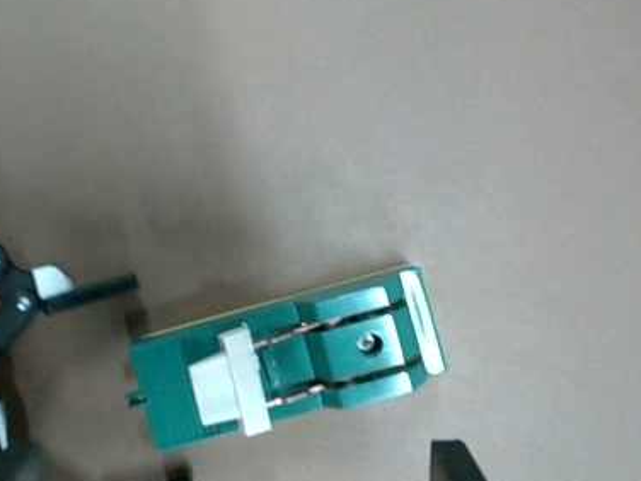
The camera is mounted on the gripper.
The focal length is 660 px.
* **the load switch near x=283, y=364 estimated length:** 125 mm
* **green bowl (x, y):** green bowl not found
